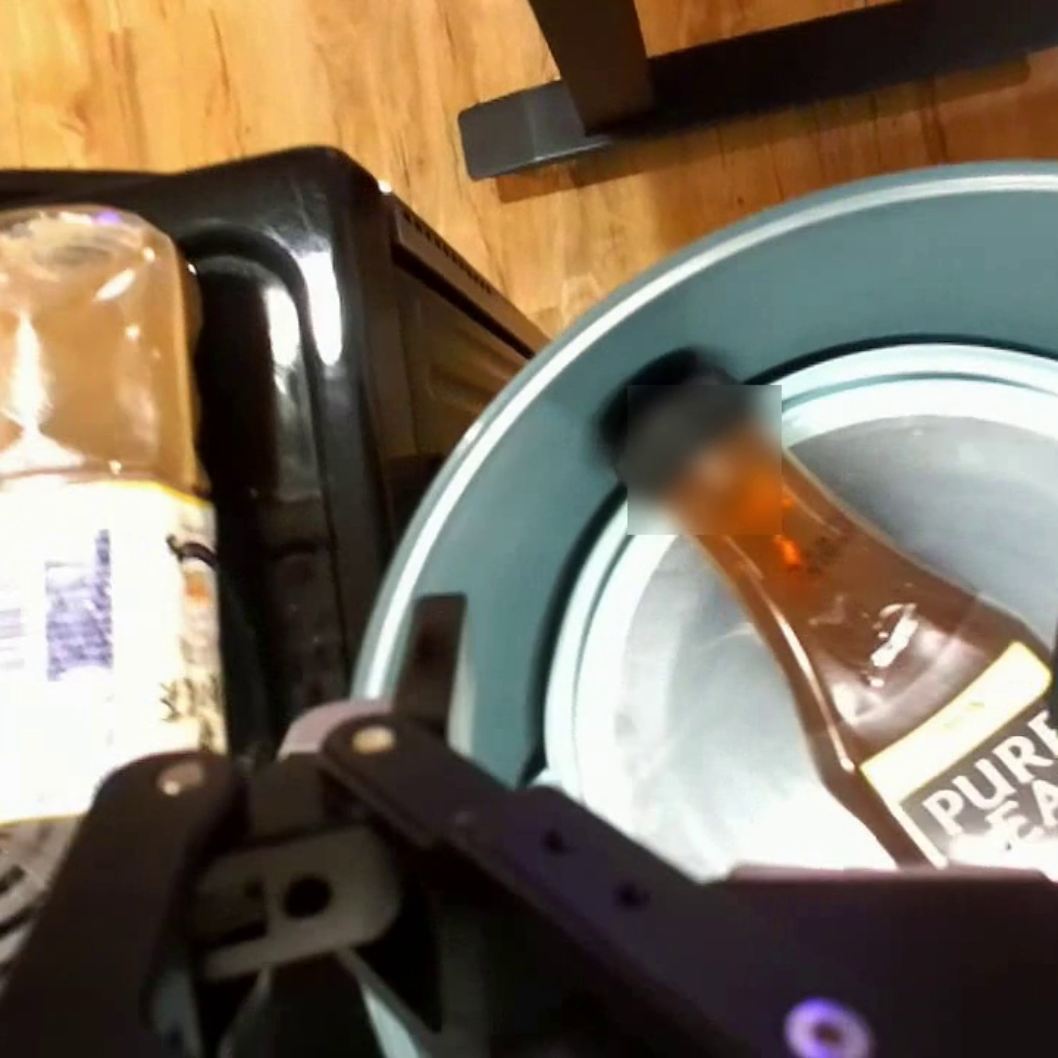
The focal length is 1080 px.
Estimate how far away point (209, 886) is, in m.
0.098
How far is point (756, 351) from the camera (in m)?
0.294
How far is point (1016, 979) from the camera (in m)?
0.084
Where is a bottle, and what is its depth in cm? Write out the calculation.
Position in the image: (917, 666)
Endpoints: (797, 706), (972, 590)
Size in the image = √((972 - 797)² + (706 - 590)²) = 210 px
True size ≈ 5.1 cm
Depth = focal length · true size / size in the image = 1080 · 5.1 / 210 = 26.2 cm
